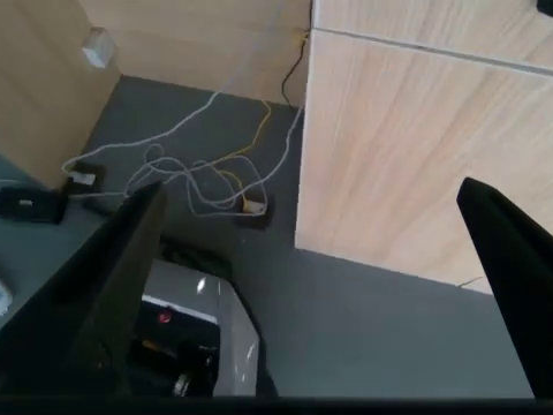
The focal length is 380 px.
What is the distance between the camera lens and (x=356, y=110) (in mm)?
375

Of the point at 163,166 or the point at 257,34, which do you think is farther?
the point at 163,166

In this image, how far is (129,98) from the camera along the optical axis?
1327mm

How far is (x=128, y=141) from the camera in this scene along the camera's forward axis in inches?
50.42

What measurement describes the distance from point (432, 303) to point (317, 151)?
0.781 meters

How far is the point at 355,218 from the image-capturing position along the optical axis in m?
0.710

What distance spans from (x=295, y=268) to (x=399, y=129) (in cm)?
78.4

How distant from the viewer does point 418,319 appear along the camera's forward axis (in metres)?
1.053

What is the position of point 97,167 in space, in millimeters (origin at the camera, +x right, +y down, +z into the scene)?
(-588, -131, 1260)

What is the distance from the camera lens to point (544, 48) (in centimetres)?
25.3

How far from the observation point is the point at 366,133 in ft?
1.344

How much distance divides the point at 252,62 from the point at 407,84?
0.890m

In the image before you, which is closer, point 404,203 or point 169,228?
point 404,203

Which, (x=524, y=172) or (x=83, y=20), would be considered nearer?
(x=524, y=172)

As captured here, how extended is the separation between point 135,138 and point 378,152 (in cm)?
103.9

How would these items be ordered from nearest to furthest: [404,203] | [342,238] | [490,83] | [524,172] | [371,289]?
[490,83] < [524,172] < [404,203] < [342,238] < [371,289]

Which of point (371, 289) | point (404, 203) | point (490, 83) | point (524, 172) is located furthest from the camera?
point (371, 289)

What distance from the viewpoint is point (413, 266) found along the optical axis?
977mm

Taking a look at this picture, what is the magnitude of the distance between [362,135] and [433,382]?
0.871 m

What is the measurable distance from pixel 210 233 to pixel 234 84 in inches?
19.63

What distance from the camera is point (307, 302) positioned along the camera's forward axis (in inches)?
43.06

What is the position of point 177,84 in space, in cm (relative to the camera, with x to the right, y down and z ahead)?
(-34.3, -43.0, 133.1)

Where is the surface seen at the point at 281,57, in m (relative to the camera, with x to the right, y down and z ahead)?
(0.016, -0.429, 1.076)
